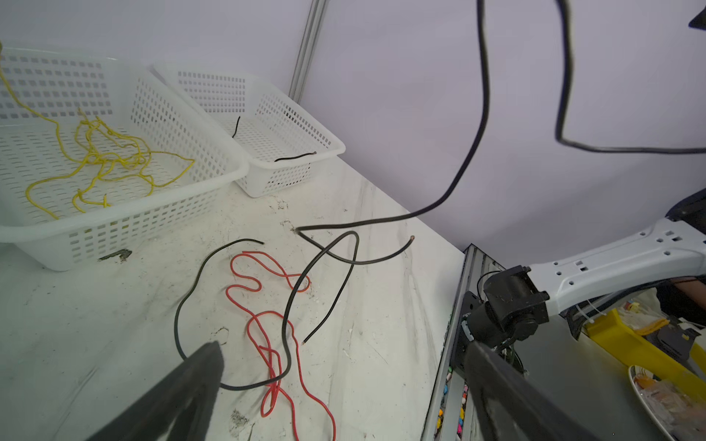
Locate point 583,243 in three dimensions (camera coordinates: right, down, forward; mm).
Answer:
(578, 60, 606)

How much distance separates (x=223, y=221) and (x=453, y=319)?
46.0cm

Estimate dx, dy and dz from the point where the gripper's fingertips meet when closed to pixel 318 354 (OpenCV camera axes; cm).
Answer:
(-3.7, 12.1, 24.0)

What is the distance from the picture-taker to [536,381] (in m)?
0.463

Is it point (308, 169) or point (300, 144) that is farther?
point (300, 144)

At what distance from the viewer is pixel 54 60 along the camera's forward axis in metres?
0.377

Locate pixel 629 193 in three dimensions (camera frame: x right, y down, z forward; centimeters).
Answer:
(61.5, -4.8, 53.9)

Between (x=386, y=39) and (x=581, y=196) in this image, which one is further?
(x=386, y=39)

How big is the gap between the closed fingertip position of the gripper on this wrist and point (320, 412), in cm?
25.6

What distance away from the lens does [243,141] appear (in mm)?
596

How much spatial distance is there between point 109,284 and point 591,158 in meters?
0.878

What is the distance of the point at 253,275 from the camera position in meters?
0.375

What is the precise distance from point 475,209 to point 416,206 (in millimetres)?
167

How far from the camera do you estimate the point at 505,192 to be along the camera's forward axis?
0.649 m

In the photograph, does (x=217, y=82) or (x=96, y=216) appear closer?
(x=96, y=216)

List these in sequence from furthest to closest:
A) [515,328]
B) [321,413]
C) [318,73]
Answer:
[318,73], [515,328], [321,413]

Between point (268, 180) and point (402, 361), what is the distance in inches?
14.16

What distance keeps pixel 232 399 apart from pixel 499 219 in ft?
2.299

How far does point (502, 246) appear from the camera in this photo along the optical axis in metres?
0.698

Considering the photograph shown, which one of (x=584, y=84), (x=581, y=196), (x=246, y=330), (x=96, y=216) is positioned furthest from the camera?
(x=581, y=196)

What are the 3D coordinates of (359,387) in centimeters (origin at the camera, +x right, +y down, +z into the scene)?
(1.6, 20.9, 32.5)

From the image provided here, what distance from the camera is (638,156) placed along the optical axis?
0.511 meters

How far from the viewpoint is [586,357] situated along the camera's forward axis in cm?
57.9

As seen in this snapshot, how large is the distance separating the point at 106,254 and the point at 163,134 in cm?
23.2

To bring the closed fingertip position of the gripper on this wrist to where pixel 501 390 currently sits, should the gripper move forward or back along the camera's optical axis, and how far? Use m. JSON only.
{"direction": "back", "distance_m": 0.017}

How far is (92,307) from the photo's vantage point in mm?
269

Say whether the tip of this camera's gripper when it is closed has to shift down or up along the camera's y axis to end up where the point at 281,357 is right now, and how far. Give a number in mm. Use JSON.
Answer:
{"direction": "down", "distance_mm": 114}
